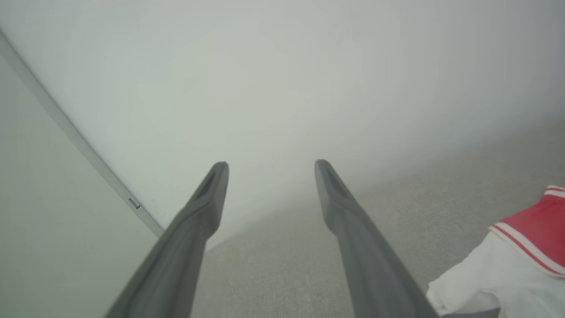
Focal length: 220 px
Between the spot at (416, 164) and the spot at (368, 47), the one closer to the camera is the spot at (368, 47).
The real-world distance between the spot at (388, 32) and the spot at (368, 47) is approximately five centimetres.
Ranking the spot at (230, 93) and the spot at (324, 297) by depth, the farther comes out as the spot at (230, 93).
